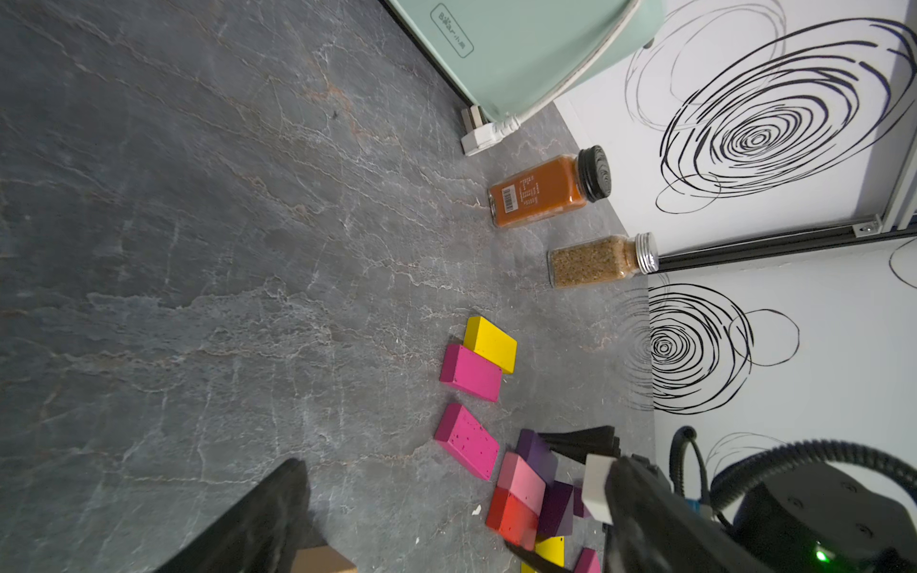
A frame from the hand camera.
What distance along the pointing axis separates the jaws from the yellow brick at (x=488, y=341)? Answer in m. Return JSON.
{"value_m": 0.167}

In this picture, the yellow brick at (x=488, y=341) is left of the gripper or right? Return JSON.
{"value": "right"}

